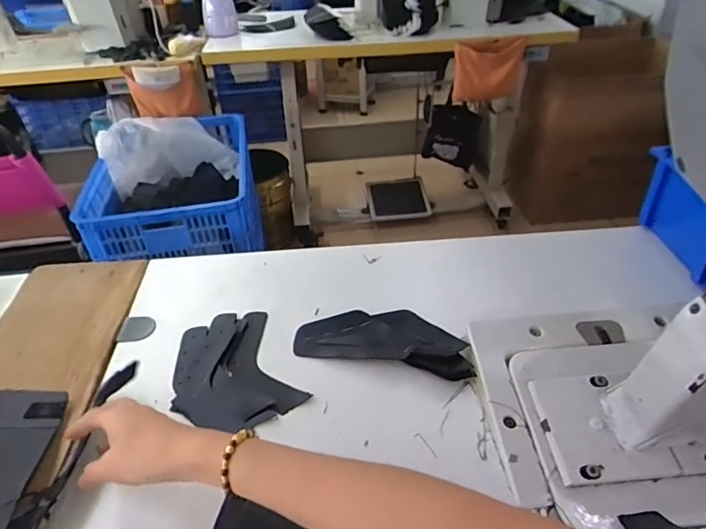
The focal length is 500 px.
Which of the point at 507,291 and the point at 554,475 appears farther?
the point at 507,291

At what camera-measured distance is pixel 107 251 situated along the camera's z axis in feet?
4.414

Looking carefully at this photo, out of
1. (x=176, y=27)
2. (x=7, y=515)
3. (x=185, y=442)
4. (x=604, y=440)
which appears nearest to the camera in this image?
(x=185, y=442)

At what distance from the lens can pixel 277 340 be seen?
60.3cm

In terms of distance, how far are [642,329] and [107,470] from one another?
57.0 centimetres

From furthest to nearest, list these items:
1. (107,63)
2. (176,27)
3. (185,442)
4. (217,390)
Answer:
(176,27)
(107,63)
(217,390)
(185,442)

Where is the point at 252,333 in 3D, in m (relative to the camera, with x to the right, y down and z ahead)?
(-0.123, 0.085, 0.614)

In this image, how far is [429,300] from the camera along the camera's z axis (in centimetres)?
116.5

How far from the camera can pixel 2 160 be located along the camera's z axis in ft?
3.978

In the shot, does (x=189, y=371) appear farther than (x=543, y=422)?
Yes

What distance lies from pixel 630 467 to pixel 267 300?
443 millimetres

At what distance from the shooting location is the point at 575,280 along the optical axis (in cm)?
96.6

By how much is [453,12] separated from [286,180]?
1.065 meters

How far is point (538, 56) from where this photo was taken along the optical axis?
1929 millimetres

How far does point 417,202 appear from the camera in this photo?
289.1cm

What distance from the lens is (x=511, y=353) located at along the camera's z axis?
1.822 ft

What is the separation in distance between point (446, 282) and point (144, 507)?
79.9 centimetres

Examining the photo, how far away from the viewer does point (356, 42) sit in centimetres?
193.0

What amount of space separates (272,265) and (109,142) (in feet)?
4.081

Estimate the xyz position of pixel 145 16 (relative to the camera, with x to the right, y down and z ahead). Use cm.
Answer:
(-79.7, -95.4, 192.1)

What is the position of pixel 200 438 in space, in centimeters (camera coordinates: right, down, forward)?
(-11.1, 12.7, 36.4)

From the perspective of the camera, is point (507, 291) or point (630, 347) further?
point (507, 291)

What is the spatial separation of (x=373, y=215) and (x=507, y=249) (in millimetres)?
1943
